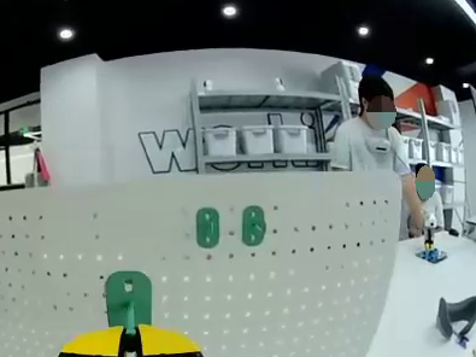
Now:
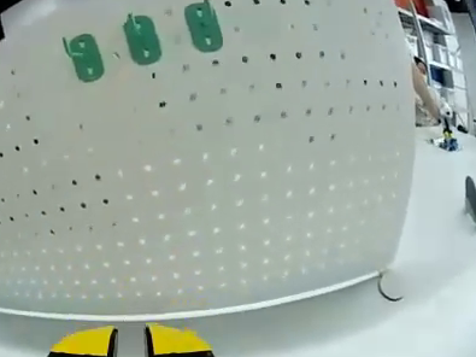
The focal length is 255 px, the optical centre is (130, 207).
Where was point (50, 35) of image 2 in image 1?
[135, 199]
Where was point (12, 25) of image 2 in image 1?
[49, 82]
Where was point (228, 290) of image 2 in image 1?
out of view
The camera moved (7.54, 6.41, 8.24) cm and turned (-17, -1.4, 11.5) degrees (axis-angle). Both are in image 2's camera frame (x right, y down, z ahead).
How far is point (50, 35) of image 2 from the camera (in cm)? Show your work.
Match in image 1: (135, 199)
Lens distortion: too large to triangulate
Estimated depth ≈ 18.5 cm
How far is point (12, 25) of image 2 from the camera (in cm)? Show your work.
Match in image 1: (49, 82)
Lens distortion: too large to triangulate
Estimated depth ≈ 201.7 cm
